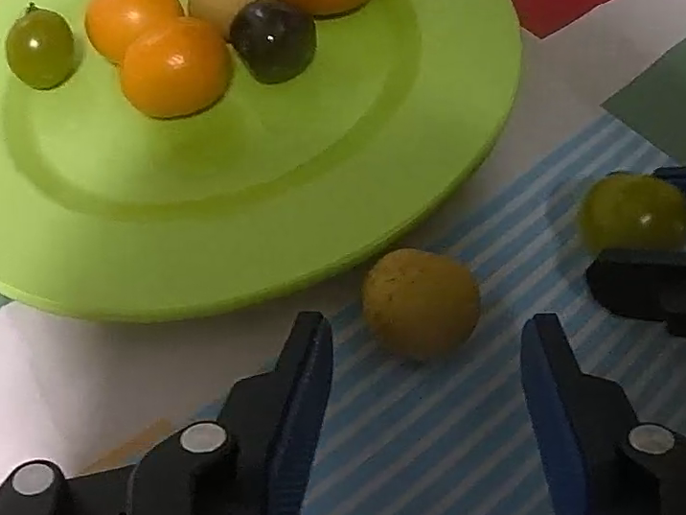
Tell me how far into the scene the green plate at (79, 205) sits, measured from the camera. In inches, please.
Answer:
5.7 in.
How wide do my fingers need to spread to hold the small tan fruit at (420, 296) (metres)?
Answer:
0.026 m.
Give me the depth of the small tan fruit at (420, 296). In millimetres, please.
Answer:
125 mm.
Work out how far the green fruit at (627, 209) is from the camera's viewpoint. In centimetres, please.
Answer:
13.4 cm.
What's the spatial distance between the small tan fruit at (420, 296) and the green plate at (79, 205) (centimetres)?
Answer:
10.1 cm.
